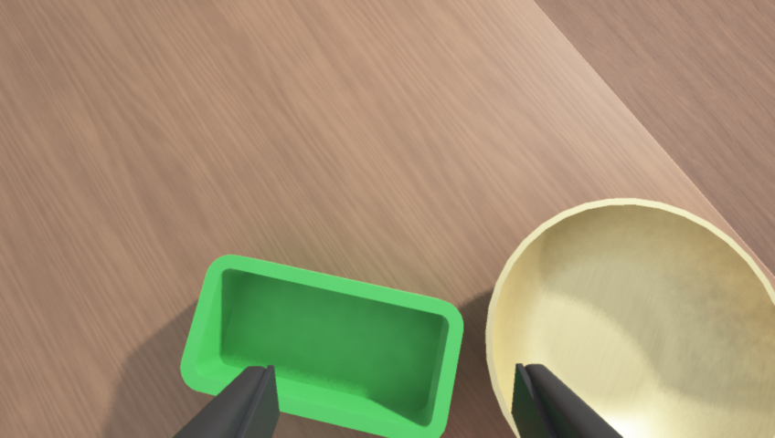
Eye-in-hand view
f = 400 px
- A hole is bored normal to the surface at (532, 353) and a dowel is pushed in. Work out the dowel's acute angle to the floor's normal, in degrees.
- 30°
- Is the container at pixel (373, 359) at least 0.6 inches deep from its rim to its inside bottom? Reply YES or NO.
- YES
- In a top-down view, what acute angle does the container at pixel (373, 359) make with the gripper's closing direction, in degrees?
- 13°
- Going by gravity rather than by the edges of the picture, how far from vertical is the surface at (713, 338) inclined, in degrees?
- 50°
